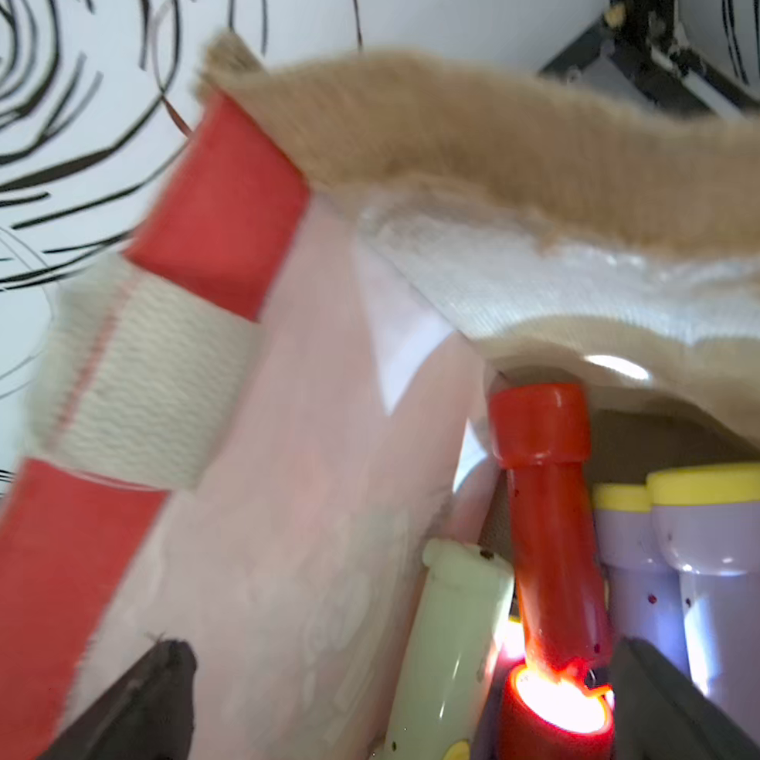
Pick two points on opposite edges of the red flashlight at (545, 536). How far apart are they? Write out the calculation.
Real size ≈ 3.5 cm
Edge pixels: (512, 540), (593, 531)
Size in the image = √((593 − 512)² + (540 − 531)²) = 81 px
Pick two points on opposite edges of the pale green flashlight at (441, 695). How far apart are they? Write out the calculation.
Real size ≈ 3.7 cm
Edge pixels: (397, 686), (484, 705)
Size in the image = √((484 − 397)² + (705 − 686)²) = 89 px
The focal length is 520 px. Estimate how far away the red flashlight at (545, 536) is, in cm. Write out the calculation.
Distance from the camera = focal length × real size ÷ size in the image = 520 × 3.5 ÷ 81 = 22.5 cm
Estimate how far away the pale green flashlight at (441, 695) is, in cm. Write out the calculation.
Distance from the camera = focal length × real size ÷ size in the image = 520 × 3.7 ÷ 89 = 21.6 cm
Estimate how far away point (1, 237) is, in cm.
30.8
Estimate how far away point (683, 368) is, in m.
0.16
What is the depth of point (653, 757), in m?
0.08
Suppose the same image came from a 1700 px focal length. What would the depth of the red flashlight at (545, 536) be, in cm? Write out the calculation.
Distance from the camera = focal length × real size ÷ size in the image = 1700 × 3.5 ÷ 81 = 73.5 cm
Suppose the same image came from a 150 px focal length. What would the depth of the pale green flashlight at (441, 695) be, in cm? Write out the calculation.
Distance from the camera = focal length × real size ÷ size in the image = 150 × 3.7 ÷ 89 = 6.2 cm
